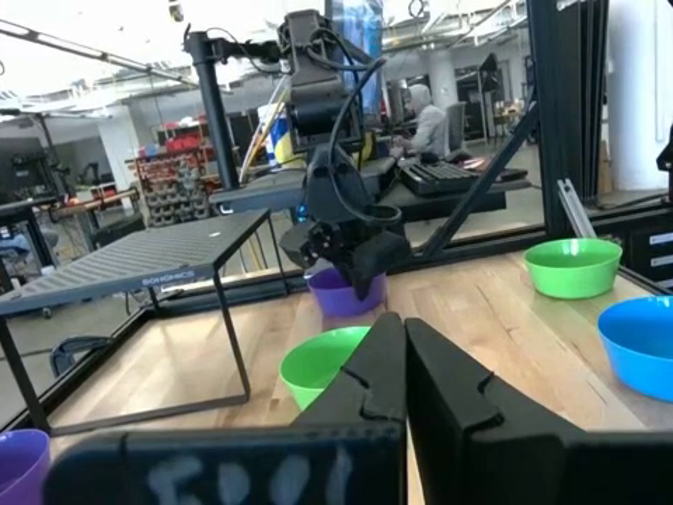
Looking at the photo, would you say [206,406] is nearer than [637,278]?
Yes

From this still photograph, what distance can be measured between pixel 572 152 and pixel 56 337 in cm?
374.4

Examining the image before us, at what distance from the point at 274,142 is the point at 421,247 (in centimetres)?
73.3

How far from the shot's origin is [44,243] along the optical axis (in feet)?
12.043

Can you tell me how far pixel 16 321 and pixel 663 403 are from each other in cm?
477.0

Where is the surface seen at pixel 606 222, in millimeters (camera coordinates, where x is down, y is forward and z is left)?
(-52, 749, -465)

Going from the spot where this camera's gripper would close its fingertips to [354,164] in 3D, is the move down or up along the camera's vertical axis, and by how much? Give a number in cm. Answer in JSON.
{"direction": "up", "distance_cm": 10.8}

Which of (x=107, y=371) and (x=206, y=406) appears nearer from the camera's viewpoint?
(x=206, y=406)

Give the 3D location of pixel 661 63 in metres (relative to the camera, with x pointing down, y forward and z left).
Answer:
(-1.245, 2.841, -2.140)

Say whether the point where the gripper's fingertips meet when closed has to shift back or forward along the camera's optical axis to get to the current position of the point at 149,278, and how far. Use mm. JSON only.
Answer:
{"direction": "forward", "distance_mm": 333}

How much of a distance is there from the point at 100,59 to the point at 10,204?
160.6 cm

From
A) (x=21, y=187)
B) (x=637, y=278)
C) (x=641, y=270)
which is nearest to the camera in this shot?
(x=637, y=278)

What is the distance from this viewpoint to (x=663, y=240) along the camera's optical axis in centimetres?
76.4

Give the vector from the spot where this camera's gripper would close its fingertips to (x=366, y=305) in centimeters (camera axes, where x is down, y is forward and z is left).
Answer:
(5.2, 51.5, -2.5)

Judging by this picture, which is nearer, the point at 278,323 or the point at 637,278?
the point at 637,278

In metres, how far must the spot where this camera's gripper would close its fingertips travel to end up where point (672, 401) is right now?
0.344

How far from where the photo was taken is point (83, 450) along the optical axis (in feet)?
0.122

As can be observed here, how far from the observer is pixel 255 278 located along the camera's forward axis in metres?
0.833

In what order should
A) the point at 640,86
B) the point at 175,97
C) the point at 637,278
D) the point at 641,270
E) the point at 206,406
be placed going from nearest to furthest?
1. the point at 206,406
2. the point at 637,278
3. the point at 641,270
4. the point at 640,86
5. the point at 175,97

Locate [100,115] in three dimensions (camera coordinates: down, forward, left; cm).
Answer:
(-131.3, 450.9, 226.1)

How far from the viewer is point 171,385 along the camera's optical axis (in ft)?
1.800

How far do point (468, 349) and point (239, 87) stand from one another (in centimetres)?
369.4

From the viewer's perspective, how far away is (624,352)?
0.346 meters

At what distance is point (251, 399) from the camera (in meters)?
0.477

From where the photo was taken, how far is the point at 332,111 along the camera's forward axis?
496mm

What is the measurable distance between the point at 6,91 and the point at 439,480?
5.403 meters

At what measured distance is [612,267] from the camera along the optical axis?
0.523 meters
